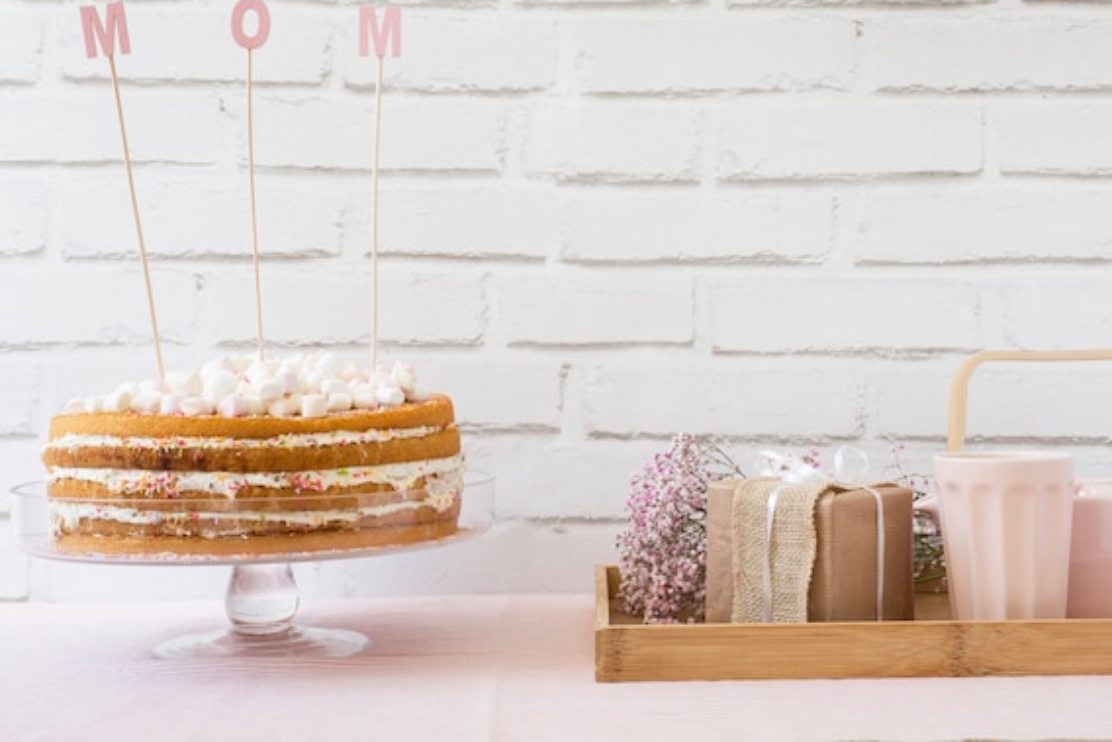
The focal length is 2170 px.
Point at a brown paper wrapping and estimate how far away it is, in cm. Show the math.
Position in the image: (833, 555)
Edge pixels: (707, 551), (911, 556)
Size in the image = √((911 - 707)² + (556 - 551)²) = 204 px
Real size ≈ 11.6 cm
Distance from the camera = focal length × real size / size in the image = 2170 × 11.6 / 204 = 123.4 cm
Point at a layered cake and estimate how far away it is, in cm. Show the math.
Position in the image: (255, 461)
Edge pixels: (47, 472), (459, 453)
Size in the image = √((459 - 47)² + (472 - 453)²) = 412 px
Real size ≈ 23.7 cm
Distance from the camera = focal length × real size / size in the image = 2170 × 23.7 / 412 = 124.8 cm
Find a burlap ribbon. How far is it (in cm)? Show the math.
Position in the image: (787, 537)
Edge pixels: (746, 621), (840, 449)
Size in the image = √((840 - 746)² + (621 - 449)²) = 196 px
Real size ≈ 11.2 cm
Distance from the camera = focal length × real size / size in the image = 2170 × 11.2 / 196 = 124.0 cm
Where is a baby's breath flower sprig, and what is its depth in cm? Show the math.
Position in the image: (670, 531)
Edge pixels: (650, 621), (690, 435)
Size in the image = √((690 - 650)² + (621 - 435)²) = 190 px
Real size ≈ 11.8 cm
Distance from the camera = focal length × real size / size in the image = 2170 × 11.8 / 190 = 134.8 cm
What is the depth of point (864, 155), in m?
1.53
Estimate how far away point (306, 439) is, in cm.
124.6
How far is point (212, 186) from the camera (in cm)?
151.7
